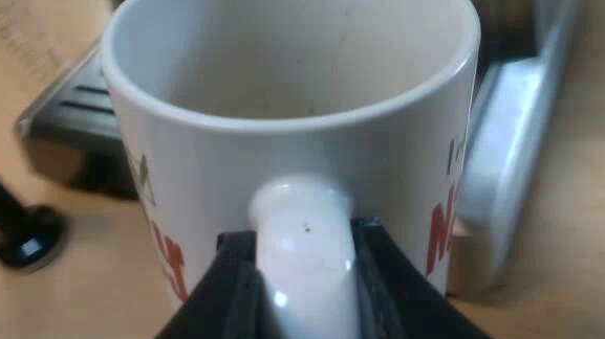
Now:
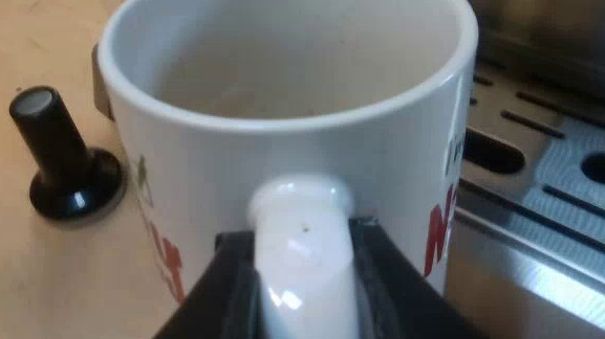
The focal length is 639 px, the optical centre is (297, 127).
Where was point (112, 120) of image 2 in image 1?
[50, 178]
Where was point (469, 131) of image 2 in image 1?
hidden
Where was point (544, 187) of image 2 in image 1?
hidden
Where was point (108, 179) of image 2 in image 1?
[50, 229]
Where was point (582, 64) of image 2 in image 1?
hidden
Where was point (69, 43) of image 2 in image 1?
[4, 127]
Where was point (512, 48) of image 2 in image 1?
hidden
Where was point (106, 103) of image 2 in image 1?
[39, 167]
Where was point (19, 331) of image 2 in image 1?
out of view
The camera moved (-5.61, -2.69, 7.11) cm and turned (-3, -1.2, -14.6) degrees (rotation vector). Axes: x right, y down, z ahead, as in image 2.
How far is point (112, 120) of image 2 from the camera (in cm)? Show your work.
In image 1: (50, 178)
Lens distortion: small
With the camera's turn undone = (50, 178) rotated by (3, 1.2, 14.6) degrees = (65, 83)
Shift in x = 65 - 112 = -47 px
Pixels from centre = 65 - 297 = -232 px
Depth = (focal length * move right - pixels from centre * move ahead) / shift = (639 * (-5.61) - (-232) * 7.11) / (-47) = (-3584.79 - (-1649.52)) / (-47) = -1935.27 / (-47) = 41.2 cm
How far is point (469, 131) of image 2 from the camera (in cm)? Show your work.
In image 1: hidden, so can't triangulate
Estimated depth: about 30.2 cm
